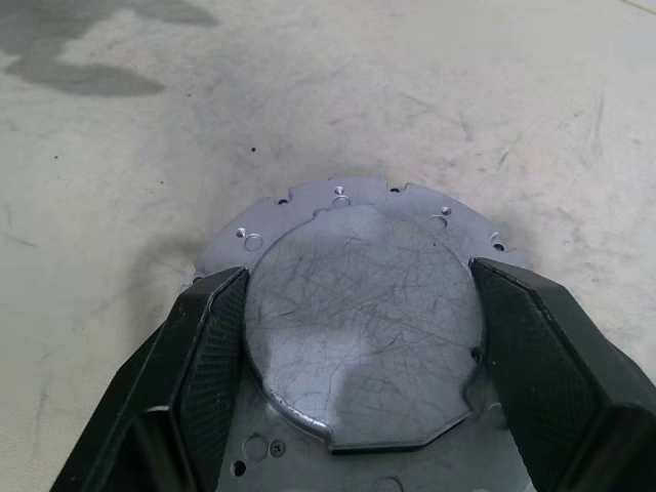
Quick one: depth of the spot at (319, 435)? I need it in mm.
~80 mm.
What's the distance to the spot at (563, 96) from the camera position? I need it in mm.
~182 mm.
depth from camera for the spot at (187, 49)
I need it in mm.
~209 mm.
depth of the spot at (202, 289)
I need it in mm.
~85 mm.
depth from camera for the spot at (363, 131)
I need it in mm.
~174 mm.
